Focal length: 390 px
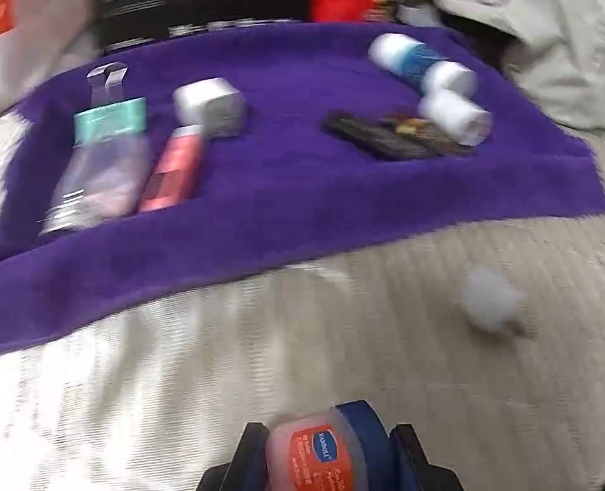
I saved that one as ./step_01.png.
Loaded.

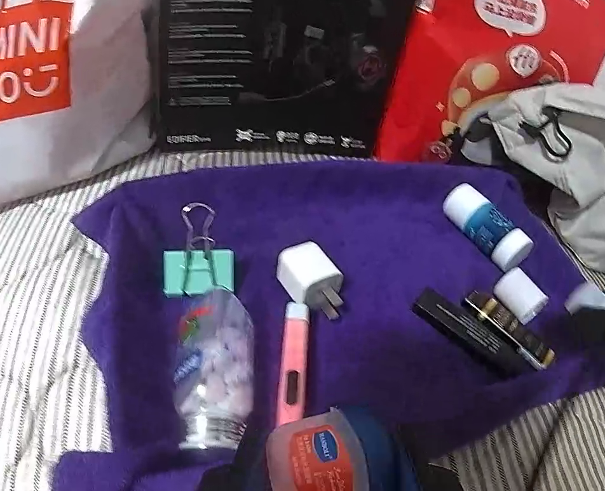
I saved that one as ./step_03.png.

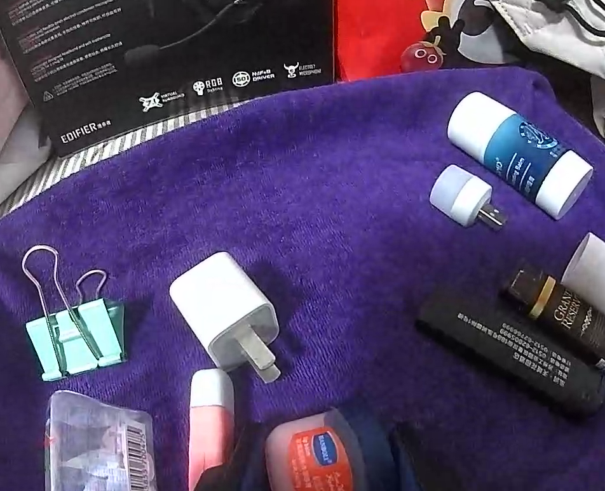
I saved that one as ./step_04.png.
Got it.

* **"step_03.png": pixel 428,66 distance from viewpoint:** 0.32 metres
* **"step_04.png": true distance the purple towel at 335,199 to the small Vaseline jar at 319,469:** 0.12 metres
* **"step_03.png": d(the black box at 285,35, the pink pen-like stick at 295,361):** 0.26 metres
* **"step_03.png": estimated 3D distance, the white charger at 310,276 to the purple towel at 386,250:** 0.09 metres
